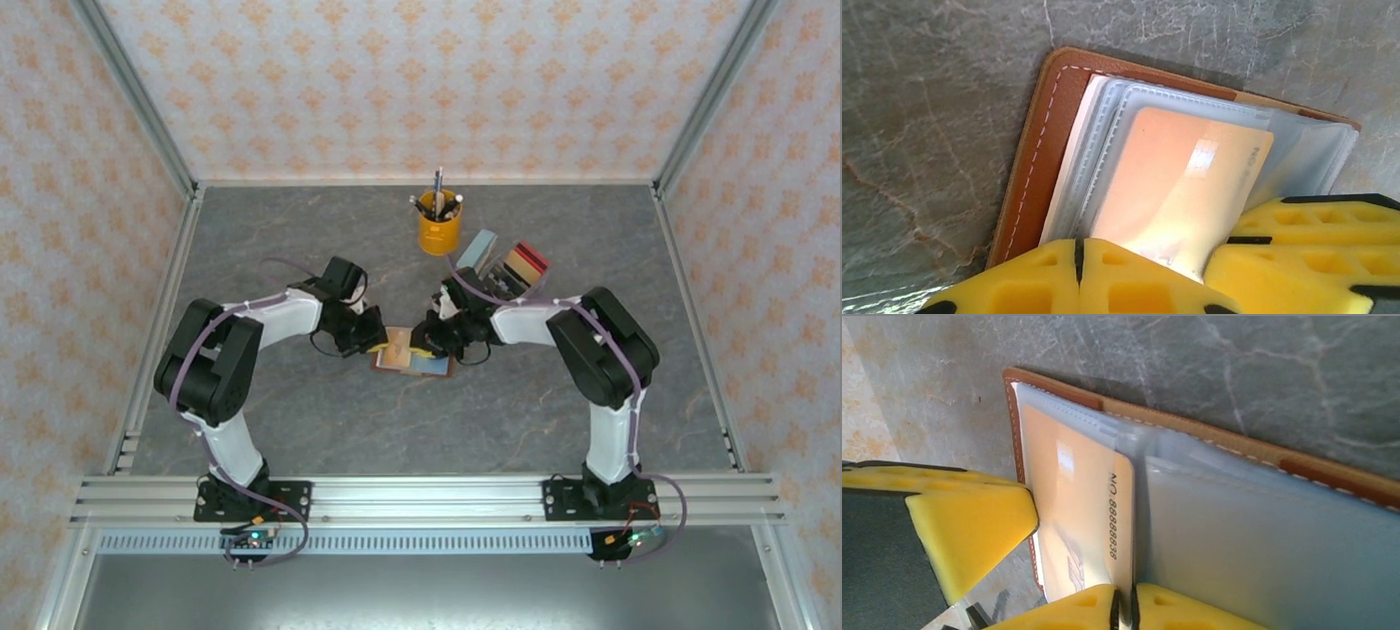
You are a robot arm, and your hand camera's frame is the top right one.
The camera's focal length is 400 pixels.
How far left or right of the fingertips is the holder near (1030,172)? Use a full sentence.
The side offset from the fingertips to the holder near (1030,172) works out to 1.0 cm left.
